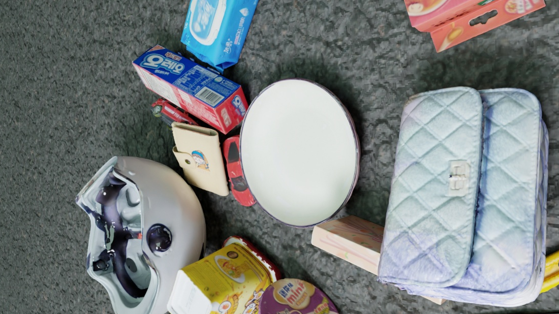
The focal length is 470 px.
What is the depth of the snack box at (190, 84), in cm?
70.3
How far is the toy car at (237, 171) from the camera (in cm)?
68.3
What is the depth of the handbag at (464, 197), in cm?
42.2
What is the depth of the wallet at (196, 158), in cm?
69.9
